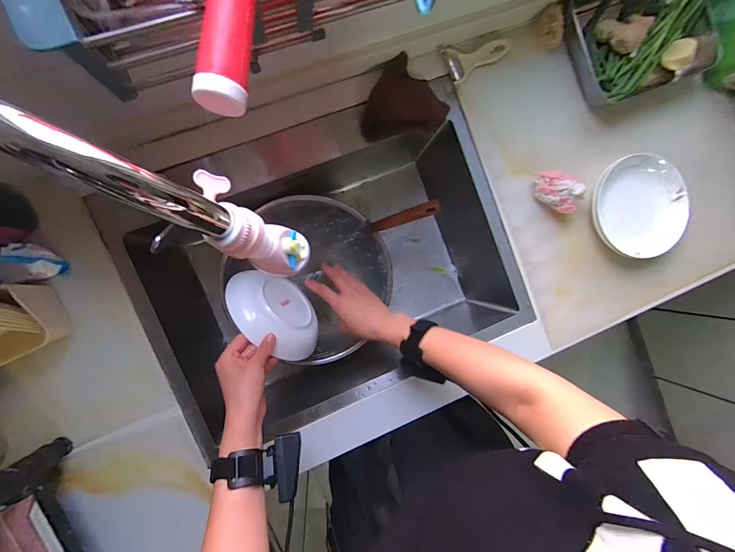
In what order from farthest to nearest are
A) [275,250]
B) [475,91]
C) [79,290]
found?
[475,91], [79,290], [275,250]

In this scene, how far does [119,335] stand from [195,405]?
0.15 m

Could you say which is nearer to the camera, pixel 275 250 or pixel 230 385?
pixel 275 250

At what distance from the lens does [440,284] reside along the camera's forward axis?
31.29 inches

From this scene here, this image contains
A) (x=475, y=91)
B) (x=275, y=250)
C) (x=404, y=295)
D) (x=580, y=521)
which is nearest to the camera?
(x=580, y=521)

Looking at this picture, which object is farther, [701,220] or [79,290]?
[701,220]

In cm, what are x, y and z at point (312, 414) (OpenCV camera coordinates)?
(-9.0, 22.5, 54.0)

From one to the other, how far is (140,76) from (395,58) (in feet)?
1.17

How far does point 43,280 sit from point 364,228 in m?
0.49

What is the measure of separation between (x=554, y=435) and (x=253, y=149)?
667 mm

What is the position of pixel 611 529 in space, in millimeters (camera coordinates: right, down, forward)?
(136, 141, 184)

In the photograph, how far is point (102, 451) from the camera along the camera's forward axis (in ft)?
1.61

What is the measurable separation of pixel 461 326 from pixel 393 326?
391 millimetres

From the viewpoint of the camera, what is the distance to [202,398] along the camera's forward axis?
0.53 meters

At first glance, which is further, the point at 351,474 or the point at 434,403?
the point at 434,403

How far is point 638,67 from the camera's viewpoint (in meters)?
0.58

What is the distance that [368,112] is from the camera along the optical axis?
521 millimetres

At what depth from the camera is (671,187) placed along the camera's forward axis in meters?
0.60

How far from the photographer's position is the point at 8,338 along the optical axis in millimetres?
479

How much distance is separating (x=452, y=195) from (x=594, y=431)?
0.51 m

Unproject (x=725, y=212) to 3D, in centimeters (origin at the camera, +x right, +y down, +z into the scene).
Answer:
(85.7, -15.2, 79.2)

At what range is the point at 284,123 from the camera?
53.1cm

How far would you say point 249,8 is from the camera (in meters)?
0.23
